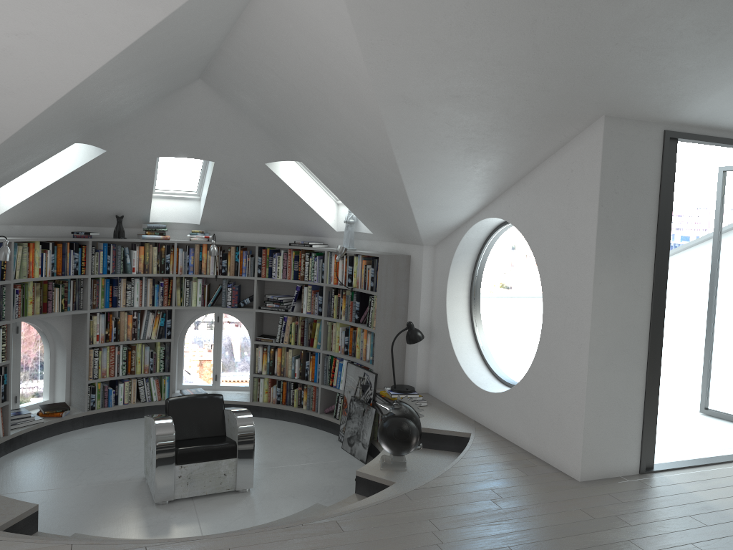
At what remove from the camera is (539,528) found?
11.8 feet

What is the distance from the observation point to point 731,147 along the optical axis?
468 cm

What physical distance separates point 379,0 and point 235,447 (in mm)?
3924

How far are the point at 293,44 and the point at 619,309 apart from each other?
2.75 meters

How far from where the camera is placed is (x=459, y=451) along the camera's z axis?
521 cm

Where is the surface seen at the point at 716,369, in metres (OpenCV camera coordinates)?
(13.39, 4.32, 24.24)

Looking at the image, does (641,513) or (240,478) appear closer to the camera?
(641,513)

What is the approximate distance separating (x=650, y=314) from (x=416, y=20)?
268cm

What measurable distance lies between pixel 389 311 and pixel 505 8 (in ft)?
12.6

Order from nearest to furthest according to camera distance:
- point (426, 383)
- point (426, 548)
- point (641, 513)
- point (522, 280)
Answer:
point (426, 548) < point (641, 513) < point (426, 383) < point (522, 280)

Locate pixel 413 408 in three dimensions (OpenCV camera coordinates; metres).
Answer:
(0.36, 1.16, 4.81)

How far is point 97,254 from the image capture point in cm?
690

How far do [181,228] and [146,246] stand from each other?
56 centimetres

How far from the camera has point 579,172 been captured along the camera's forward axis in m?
4.36

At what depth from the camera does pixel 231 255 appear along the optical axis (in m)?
7.48

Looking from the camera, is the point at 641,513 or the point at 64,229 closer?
the point at 641,513

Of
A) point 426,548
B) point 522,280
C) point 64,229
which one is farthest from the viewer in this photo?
point 522,280

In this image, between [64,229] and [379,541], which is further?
[64,229]

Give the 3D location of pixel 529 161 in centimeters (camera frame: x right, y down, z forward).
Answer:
(121, -70, 470)

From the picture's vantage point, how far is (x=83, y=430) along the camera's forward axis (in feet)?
22.3

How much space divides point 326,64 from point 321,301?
3925 mm

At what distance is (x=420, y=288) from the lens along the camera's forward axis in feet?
20.6

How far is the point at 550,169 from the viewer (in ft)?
15.3
